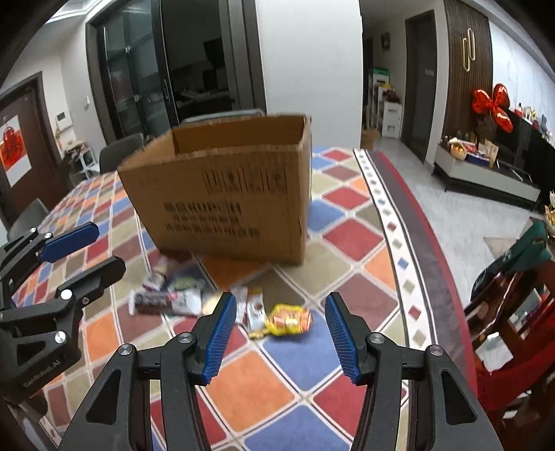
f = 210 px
range the point at (286, 378) to the yellow packet seen at (289, 318) (inches): 2.4
range the open cardboard box seen at (225, 194) to the dark bar seen at (149, 300) (inches): 6.4
range the colourful checked cloth seen at (263, 382) to the point at (389, 224) (inches): 11.1
